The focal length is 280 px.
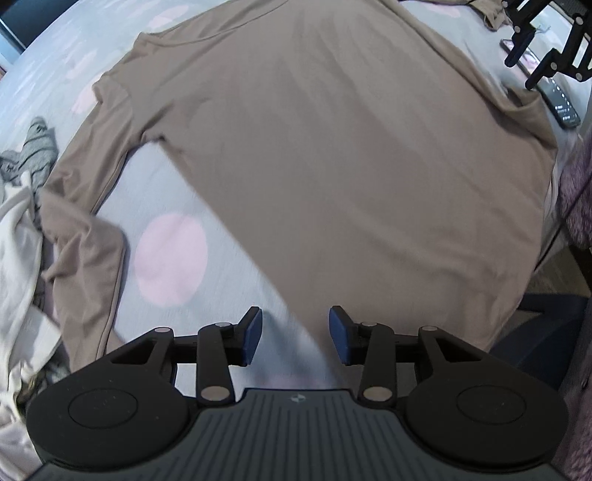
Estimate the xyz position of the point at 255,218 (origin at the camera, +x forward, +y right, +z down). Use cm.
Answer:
(19.1, -2.8, -1.6)

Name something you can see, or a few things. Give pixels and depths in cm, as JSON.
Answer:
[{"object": "pale bedsheet", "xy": [169, 259], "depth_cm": 19.2}, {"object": "long-sleeved shirt", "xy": [333, 155], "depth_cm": 19.6}]

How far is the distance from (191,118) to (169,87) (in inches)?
2.68

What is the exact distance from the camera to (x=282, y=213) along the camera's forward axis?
19.0 centimetres

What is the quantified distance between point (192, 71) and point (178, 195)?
15.3 cm

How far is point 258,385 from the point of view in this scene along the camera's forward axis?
0.542 feet

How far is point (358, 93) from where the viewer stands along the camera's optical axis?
0.678 ft

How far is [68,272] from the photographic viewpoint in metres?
0.178

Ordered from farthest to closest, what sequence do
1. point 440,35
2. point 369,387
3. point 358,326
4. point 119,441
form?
1. point 440,35
2. point 358,326
3. point 369,387
4. point 119,441

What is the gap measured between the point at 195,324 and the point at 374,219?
143 millimetres

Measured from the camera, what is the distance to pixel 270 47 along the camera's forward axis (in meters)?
0.239

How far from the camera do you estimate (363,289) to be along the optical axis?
0.174 m

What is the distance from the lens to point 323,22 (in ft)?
0.810

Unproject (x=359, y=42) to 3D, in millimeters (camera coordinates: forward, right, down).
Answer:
(230, 66, -207)

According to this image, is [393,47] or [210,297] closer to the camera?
[210,297]

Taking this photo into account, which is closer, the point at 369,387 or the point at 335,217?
the point at 369,387

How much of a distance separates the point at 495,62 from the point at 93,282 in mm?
485

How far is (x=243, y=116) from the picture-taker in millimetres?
211
